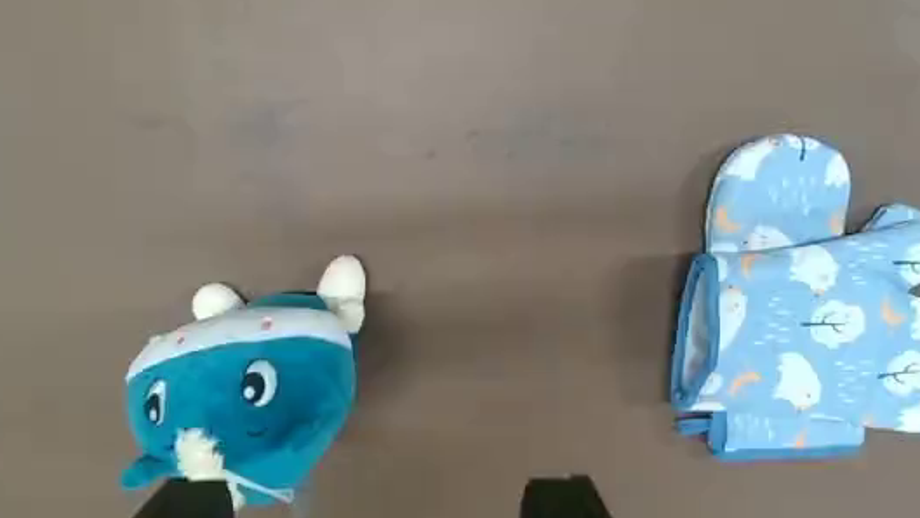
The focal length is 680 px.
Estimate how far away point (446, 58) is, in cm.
49.5
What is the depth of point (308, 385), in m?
0.381
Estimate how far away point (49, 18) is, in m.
0.484
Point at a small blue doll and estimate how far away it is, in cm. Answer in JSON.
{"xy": [240, 397], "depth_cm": 36.4}
